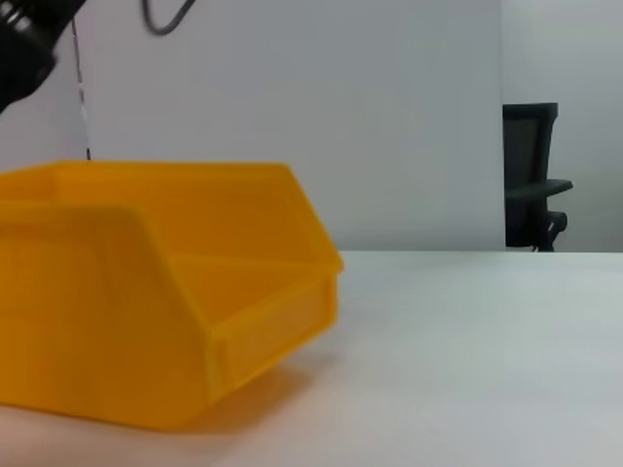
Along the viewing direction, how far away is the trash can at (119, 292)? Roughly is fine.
Approximately 0.44 metres
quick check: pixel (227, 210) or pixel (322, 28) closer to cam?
Pixel (227, 210)
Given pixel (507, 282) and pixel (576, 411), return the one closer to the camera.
Pixel (576, 411)
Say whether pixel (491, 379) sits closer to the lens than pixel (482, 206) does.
Yes
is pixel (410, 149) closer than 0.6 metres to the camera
No
